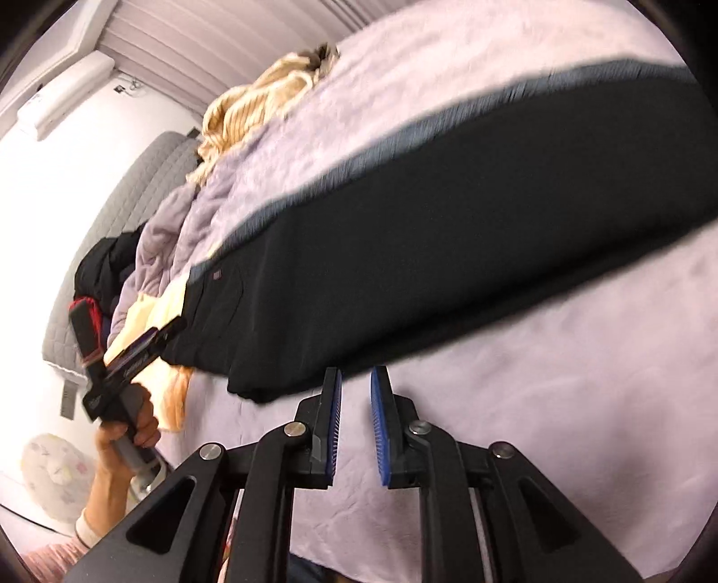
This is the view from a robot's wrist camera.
Prompt: Give the depth of the surface at column 244, row 157 relative to the camera. In millimeters, please.
Response: 660

Prompt: How far is the surface at column 444, row 362 from where the picture was taken in millimeters?
Response: 126

Prompt: So how far away from us is the surface at column 543, row 236 in this picture in millimeters?
Response: 102

Prompt: What distance separates the surface at column 545, row 167 from the surface at column 400, row 495 in millimeters?
Response: 185

Prompt: Please report the distance between the lens and the surface at column 545, row 167. In millimeters, please.
Response: 108

